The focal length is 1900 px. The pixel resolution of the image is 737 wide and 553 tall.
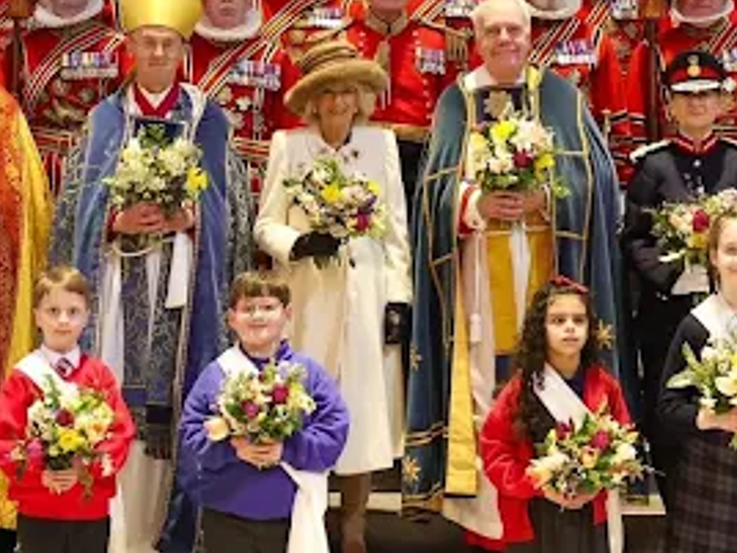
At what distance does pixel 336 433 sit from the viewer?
17.1ft

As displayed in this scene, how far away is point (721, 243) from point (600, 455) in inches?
26.5

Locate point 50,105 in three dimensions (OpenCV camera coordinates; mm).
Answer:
(-1198, -643, 7153)

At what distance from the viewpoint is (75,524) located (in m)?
5.19

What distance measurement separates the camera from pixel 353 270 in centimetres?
590

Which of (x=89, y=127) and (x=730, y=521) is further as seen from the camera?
(x=89, y=127)

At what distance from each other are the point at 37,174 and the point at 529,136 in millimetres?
1643

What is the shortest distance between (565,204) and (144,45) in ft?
4.62

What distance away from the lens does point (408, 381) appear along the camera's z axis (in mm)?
6103

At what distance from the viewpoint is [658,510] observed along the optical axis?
6.32m

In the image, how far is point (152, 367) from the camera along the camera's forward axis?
5.90 meters

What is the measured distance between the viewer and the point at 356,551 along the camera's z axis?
599 cm

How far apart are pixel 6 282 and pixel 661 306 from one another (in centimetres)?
207

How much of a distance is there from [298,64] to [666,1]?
1727 mm

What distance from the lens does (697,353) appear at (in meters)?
5.19

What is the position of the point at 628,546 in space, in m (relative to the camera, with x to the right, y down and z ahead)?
(0.86, 0.89, 6.28)

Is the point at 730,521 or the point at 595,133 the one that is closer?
the point at 730,521

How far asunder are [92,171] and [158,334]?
1.82 ft

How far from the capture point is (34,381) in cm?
517

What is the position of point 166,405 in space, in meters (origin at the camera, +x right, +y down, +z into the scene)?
(-0.63, 0.40, 5.88)
